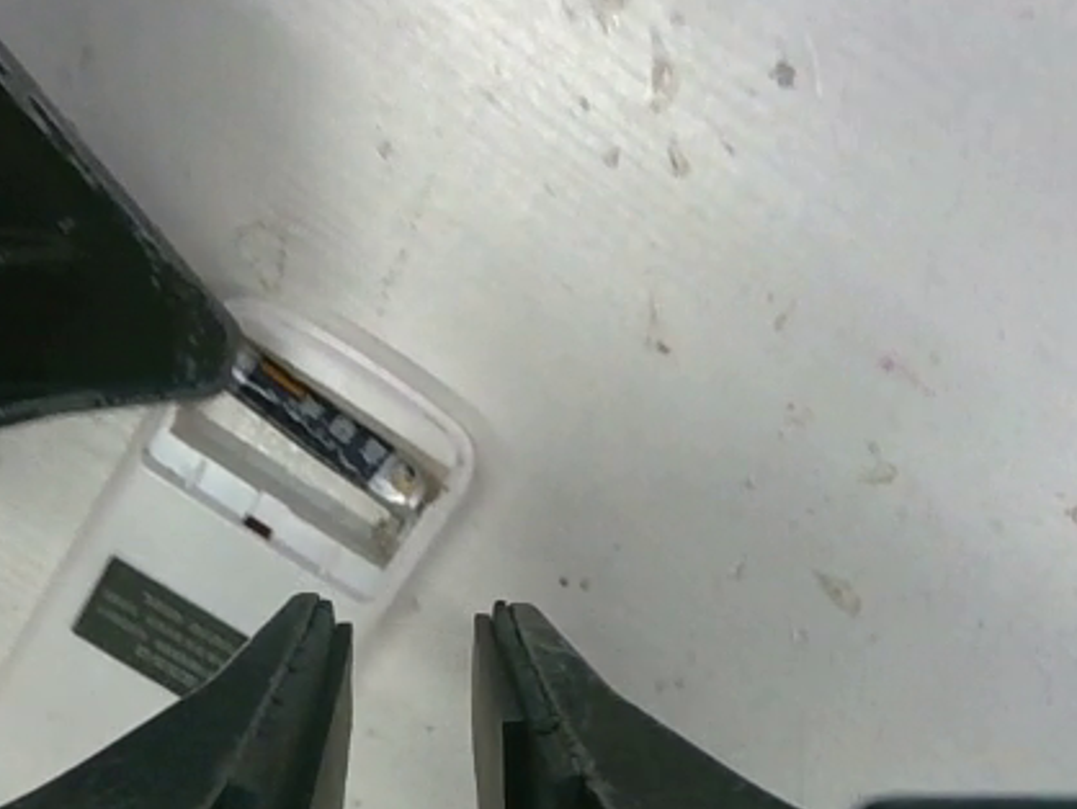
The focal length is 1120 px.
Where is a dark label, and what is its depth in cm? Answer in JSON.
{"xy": [137, 622], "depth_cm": 19.9}
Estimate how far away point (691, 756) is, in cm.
9.1
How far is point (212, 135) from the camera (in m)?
0.20
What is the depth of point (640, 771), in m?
0.09
